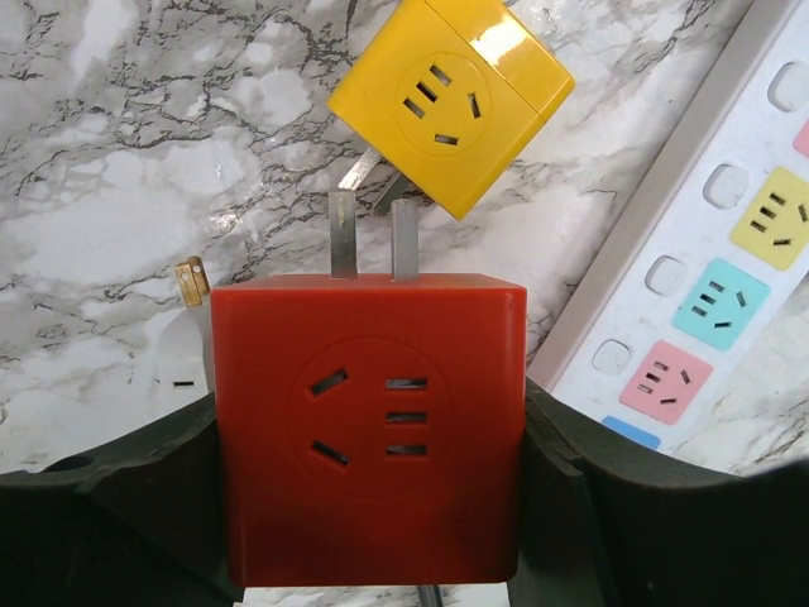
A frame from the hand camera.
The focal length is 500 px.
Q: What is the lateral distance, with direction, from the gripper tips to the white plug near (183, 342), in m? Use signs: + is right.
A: -0.07
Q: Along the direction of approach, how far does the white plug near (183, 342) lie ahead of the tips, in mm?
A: 21
